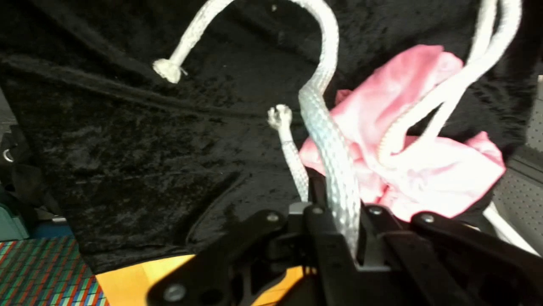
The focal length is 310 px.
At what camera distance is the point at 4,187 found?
1188 millimetres

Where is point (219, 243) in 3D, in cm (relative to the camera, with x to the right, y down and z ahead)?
(-1.8, 3.0, 10.5)

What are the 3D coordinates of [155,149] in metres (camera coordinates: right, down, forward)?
(-0.133, -0.006, 0.353)

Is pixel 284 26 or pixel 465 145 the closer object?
pixel 284 26

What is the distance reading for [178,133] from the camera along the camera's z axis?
0.348 meters

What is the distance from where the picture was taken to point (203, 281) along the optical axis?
3.46 inches

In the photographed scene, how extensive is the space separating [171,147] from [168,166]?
2.7cm

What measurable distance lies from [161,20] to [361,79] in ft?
0.696

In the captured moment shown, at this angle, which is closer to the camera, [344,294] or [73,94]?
[344,294]

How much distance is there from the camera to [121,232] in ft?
1.334

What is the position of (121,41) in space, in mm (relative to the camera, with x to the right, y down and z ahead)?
(-141, -106, 290)

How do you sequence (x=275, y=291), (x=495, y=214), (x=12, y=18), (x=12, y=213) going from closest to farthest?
(x=12, y=18) → (x=275, y=291) → (x=495, y=214) → (x=12, y=213)

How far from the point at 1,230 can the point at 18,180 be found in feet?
0.637

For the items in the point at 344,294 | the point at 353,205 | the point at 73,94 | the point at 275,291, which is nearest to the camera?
the point at 344,294

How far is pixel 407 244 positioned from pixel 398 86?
0.253m

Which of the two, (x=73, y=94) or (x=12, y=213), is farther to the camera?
(x=12, y=213)

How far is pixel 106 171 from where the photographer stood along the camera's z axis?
357 mm

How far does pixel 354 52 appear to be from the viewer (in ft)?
1.078

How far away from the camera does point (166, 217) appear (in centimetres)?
40.7

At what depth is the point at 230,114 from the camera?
34.3 centimetres

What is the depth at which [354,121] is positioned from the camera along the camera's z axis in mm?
312

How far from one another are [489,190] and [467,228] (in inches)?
16.38

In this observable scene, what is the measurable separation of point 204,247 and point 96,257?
14.3cm
